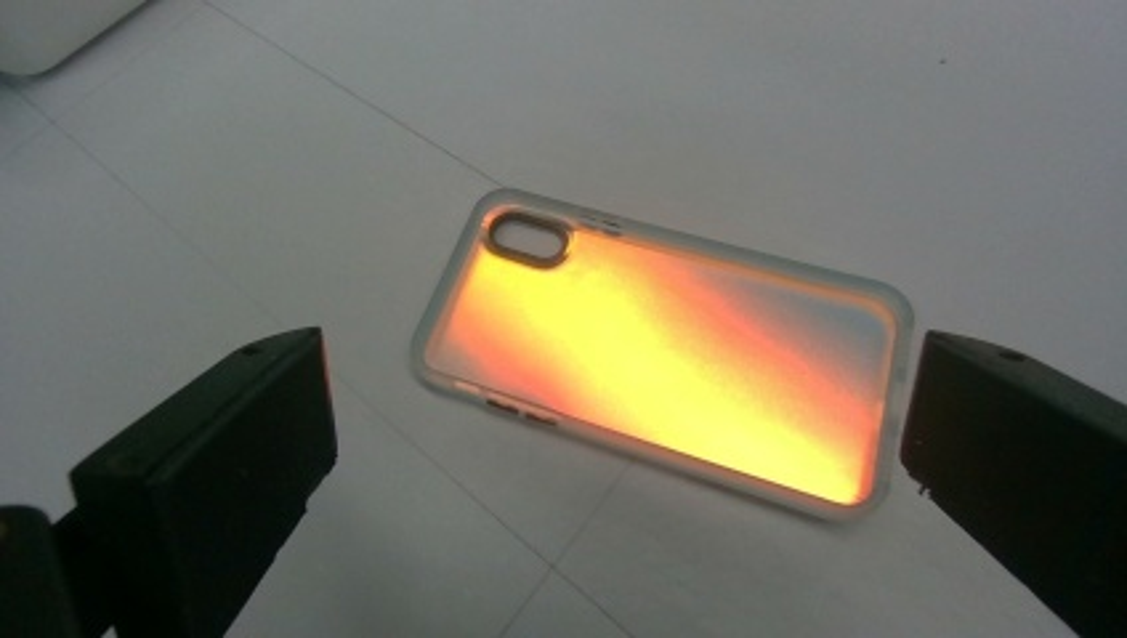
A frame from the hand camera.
[request] How long does the phone case measure from end to end? Give it in inches. Leave out the unit.
[reply] 5.9
[request] Find the depth of the phone case. Give it in inches. Leave out the unit.
[reply] 7.3
